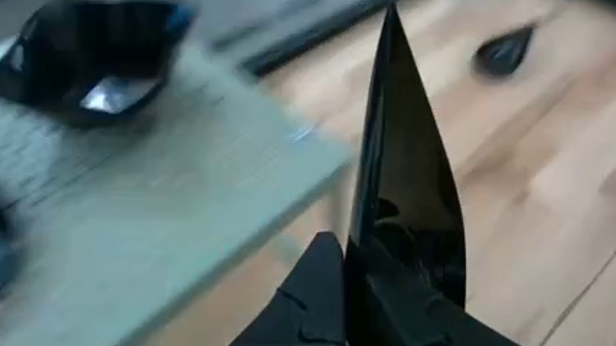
direct distance the surface at (x=205, y=302)–the surface at (x=39, y=322) ... 172 millimetres
the surface at (x=333, y=178) depth (from camera) ... 235 millimetres
measured depth of the surface at (x=284, y=188) ... 226 millimetres
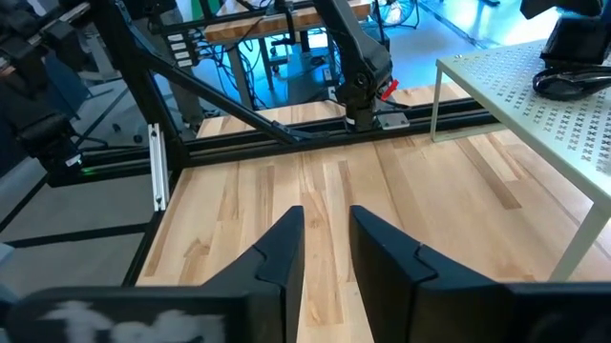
direct distance the surface at (x=285, y=250)–the surface at (x=148, y=82) ... 511 millimetres
the surface at (x=148, y=82) depth (from camera) ... 493 millimetres
measured depth of the surface at (x=323, y=274) ... 388 millimetres
